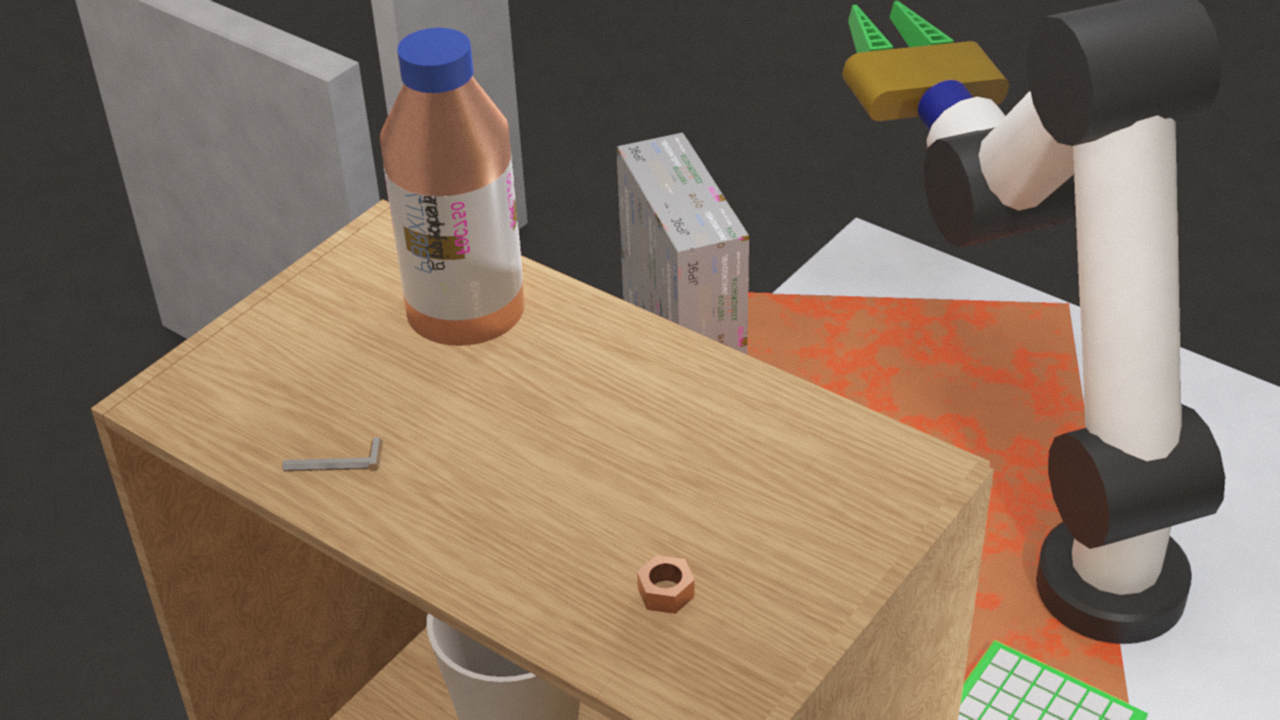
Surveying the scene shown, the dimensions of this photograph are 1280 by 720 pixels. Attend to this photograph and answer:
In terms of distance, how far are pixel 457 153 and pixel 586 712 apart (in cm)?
39.8

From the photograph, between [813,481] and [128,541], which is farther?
[128,541]

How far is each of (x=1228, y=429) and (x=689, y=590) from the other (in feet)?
3.492

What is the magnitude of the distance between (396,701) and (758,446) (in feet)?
1.216

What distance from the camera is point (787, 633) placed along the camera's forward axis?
65.7 centimetres

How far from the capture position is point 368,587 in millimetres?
983

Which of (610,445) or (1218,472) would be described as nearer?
(610,445)

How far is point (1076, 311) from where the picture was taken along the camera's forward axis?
5.676 ft

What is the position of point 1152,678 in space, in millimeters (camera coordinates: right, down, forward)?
(404, 251, 1385)

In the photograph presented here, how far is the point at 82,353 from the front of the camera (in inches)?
118.76

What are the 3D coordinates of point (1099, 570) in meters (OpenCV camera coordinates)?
(0.365, 0.167, 1.399)

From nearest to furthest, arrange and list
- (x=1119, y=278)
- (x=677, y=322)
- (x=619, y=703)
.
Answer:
(x=619, y=703) → (x=1119, y=278) → (x=677, y=322)

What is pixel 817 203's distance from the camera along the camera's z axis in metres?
3.284

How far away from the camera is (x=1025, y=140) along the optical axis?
4.410 feet

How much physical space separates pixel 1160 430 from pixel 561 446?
28.26 inches

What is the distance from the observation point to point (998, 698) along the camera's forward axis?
4.440 ft

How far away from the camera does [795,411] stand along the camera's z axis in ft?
2.460
